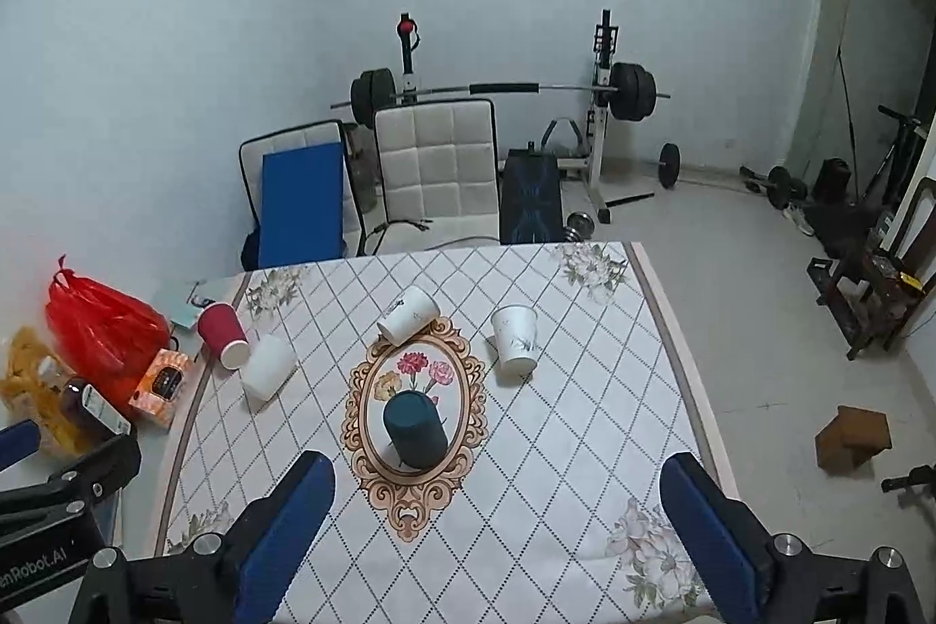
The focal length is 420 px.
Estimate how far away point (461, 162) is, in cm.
131.0
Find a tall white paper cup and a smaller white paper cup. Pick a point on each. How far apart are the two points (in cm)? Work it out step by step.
Tall white paper cup: at (270, 363), depth ≈ 59.3 cm
Smaller white paper cup: at (414, 310), depth ≈ 65.2 cm
Difference in the image plane ≈ 24.1 cm
Depth difference = 65.2 - 59.3 = 5.9 cm
Straight-line distance = √(difference in the image plane² + depth difference²) = √(24.1² + 5.9²) = 24.8 cm
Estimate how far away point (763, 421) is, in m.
1.329
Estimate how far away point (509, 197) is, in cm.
195.8
